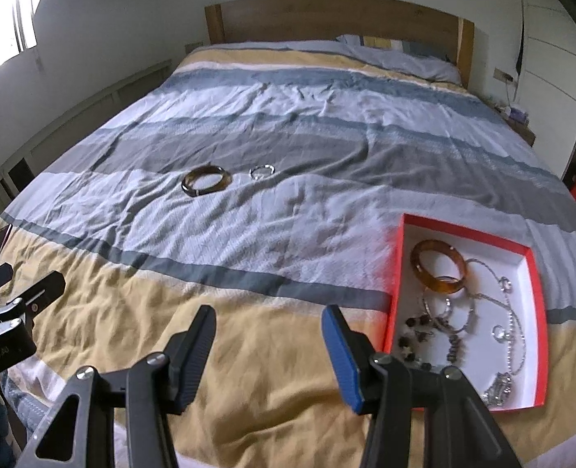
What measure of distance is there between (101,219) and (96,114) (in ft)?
4.595

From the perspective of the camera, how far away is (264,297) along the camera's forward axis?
24.1 cm

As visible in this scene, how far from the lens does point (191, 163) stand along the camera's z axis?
423mm

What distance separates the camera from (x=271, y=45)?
3.826ft

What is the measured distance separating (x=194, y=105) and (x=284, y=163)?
49.1cm

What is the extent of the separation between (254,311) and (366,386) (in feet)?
0.568

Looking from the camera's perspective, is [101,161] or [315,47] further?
[315,47]

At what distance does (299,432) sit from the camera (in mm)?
152

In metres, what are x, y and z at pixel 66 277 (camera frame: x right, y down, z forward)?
(-0.319, 0.060, 0.255)

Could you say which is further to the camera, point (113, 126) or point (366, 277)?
point (113, 126)

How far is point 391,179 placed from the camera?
1.210 ft

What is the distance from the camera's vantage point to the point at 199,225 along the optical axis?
0.313 m

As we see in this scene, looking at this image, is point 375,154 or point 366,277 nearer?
point 366,277

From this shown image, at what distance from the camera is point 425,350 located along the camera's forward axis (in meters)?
0.198

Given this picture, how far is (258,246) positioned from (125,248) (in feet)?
0.617

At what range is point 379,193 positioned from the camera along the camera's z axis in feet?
1.135

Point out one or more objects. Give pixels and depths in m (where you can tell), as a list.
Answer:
- amber bangle [439, 266]
- chain [513, 329]
- tray [396, 280]: 0.224 m
- bead bracelet [417, 337]

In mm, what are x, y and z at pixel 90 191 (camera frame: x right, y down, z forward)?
(-403, -94, 394)
